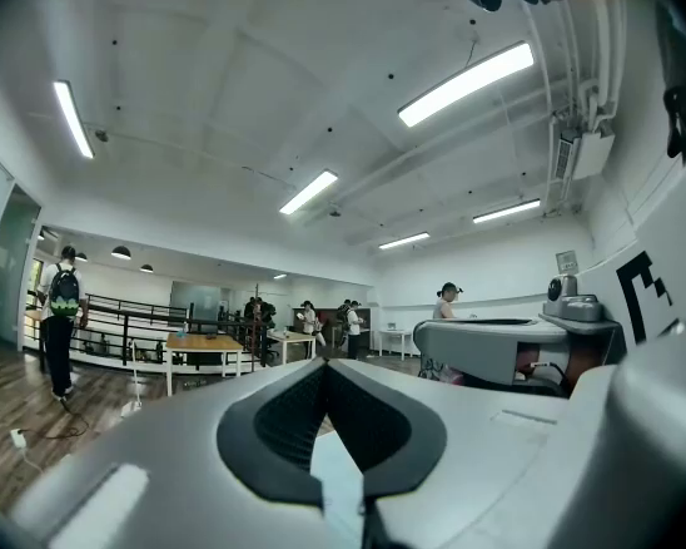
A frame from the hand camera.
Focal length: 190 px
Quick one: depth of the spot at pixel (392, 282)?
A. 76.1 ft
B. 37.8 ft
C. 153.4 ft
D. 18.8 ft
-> D. 18.8 ft
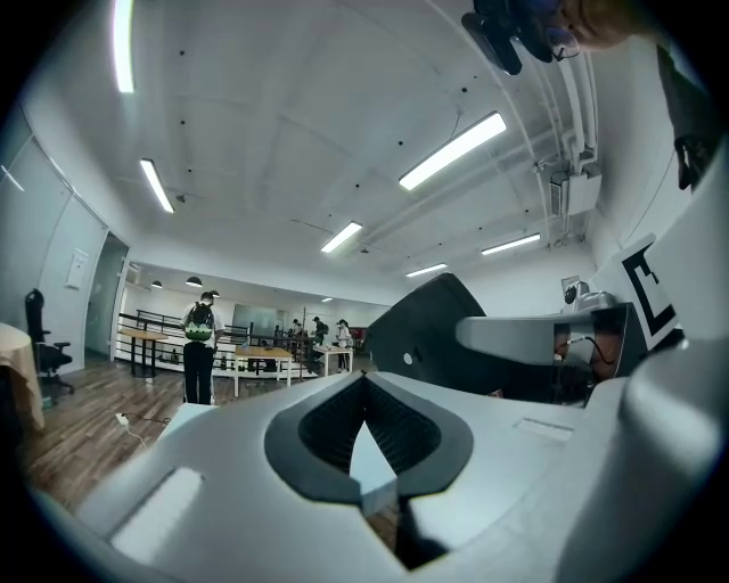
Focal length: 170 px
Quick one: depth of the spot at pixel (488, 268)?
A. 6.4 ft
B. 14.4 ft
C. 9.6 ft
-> B. 14.4 ft
